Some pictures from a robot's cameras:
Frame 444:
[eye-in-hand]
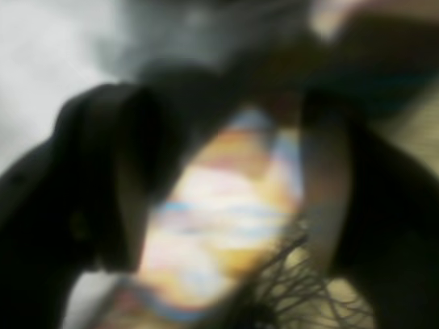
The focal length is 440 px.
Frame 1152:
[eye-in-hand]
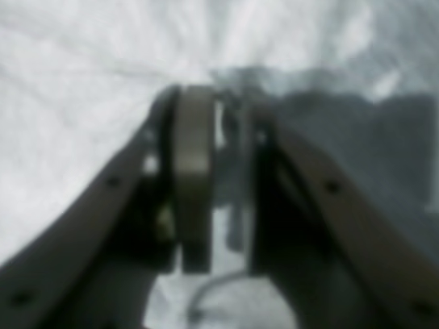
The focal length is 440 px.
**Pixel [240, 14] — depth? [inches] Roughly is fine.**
Approximately 6 in

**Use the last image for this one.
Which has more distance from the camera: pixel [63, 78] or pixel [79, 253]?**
Pixel [63, 78]

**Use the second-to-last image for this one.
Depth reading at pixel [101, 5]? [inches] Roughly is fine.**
Approximately 5 in

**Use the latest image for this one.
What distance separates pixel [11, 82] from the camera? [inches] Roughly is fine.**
Approximately 6 in

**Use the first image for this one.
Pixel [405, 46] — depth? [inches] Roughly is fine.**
Approximately 4 in

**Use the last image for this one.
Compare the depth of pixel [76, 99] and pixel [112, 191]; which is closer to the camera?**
Pixel [112, 191]

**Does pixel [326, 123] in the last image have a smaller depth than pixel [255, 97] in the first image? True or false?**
False

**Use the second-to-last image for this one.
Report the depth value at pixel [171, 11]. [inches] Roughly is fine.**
Approximately 4 in

